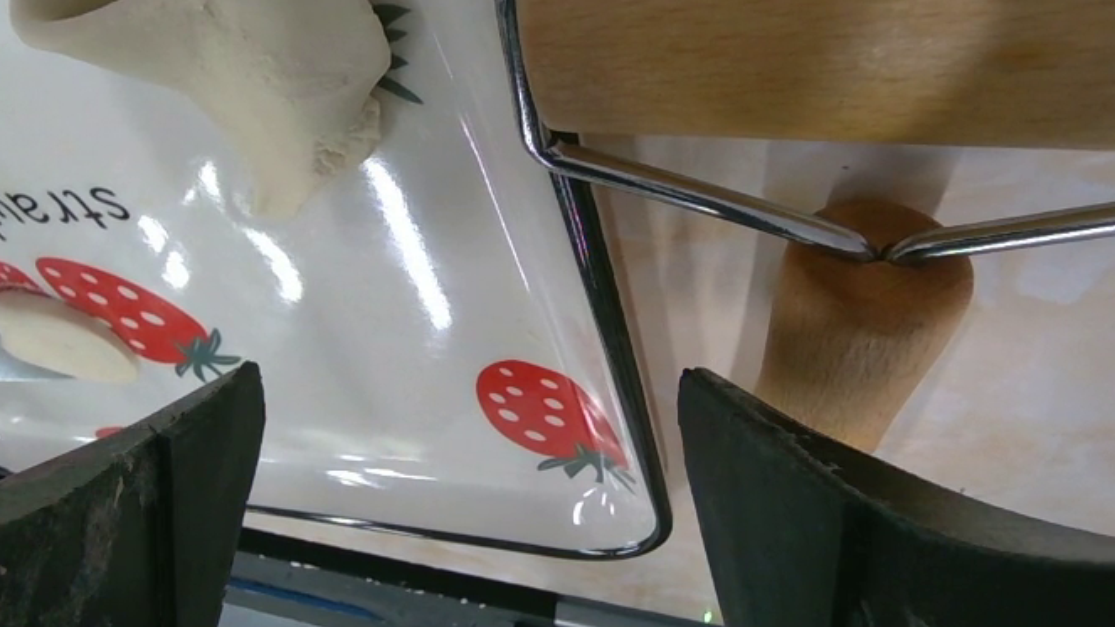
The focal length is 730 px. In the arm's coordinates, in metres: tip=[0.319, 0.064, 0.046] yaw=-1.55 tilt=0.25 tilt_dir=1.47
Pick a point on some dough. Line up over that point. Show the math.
Dough: pixel (56, 338)
Where the gripper would land: (504, 277)
Gap right in the picture ≈ -0.151 m
Gap up in the picture ≈ -0.069 m
Picture right, in the arm's axes = (cos(yaw), sin(yaw)) = (cos(-1.55), sin(-1.55)) = (0.021, -1.000)
Picture up, in the arm's axes = (-sin(yaw), cos(yaw)) = (1.000, 0.021)
Move = gap right × picture right + gap up × picture up = -0.151 × (0.021, -1.000) + (-0.069) × (1.000, 0.021) = (-0.072, 0.150) m
Target = tip + move = (0.319, 0.064) + (-0.072, 0.150) = (0.247, 0.214) m
Distance to move = √((-0.072)² + 0.150²) = 0.166 m
Lined up to begin with (within 0.02 m)? 0.166 ≥ 0.02, so no
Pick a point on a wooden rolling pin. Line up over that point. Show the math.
Wooden rolling pin: pixel (922, 7)
Where the gripper would land: (504, 277)
Gap right in the picture ≈ 0.046 m
Gap up in the picture ≈ 0.093 m
Picture right, in the arm's axes = (cos(yaw), sin(yaw)) = (cos(-1.55), sin(-1.55)) = (0.021, -1.000)
Picture up, in the arm's axes = (-sin(yaw), cos(yaw)) = (1.000, 0.021)
Move = gap right × picture right + gap up × picture up = 0.046 × (0.021, -1.000) + 0.093 × (1.000, 0.021) = (0.094, -0.044) m
Target = tip + move = (0.319, 0.064) + (0.094, -0.044) = (0.413, 0.020) m
Distance to move = √(0.094² + (-0.044)²) = 0.104 m
Lined up to begin with (within 0.02 m)? 0.104 ≥ 0.02, so no
